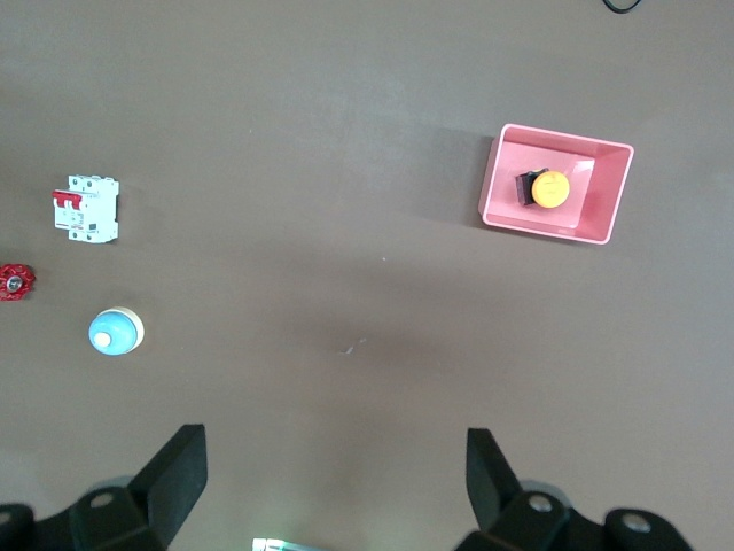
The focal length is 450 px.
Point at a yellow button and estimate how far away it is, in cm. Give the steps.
Location: (552, 188)
Opposite edges: (531, 189), (569, 189)
Span in pixels = 569 - 531 = 38 px
Real span: about 4.0 cm
Depth = focal length * real span / span in pixels = 450 * 4.0 / 38 = 47.4 cm
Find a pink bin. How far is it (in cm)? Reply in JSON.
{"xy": [594, 165], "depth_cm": 53.6}
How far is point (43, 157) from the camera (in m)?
0.559
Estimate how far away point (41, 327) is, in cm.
60.9
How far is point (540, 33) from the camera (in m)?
0.509
